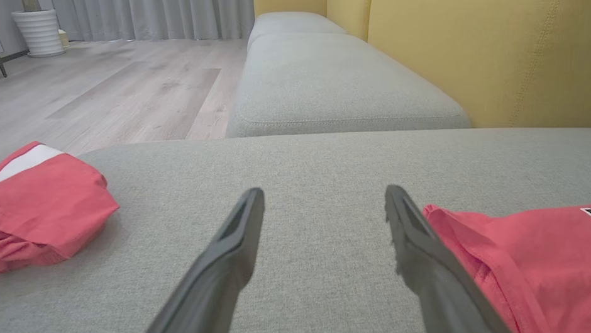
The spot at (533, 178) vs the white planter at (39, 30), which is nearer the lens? The spot at (533, 178) is closest.
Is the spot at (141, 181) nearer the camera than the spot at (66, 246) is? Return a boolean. False
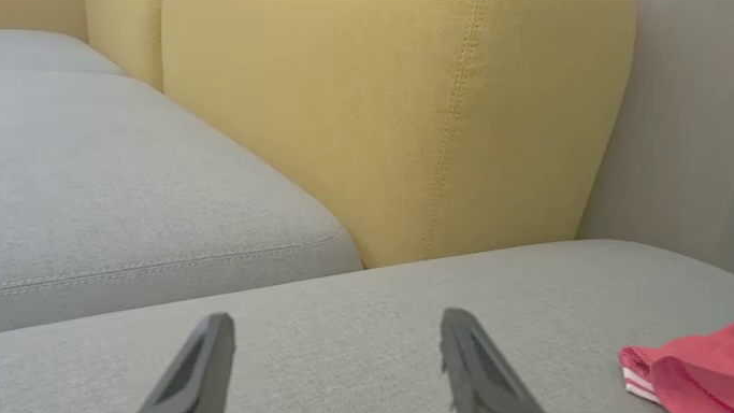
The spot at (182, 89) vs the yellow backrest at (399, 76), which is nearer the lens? The yellow backrest at (399, 76) is closest.
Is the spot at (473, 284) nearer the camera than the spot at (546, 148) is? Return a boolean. True
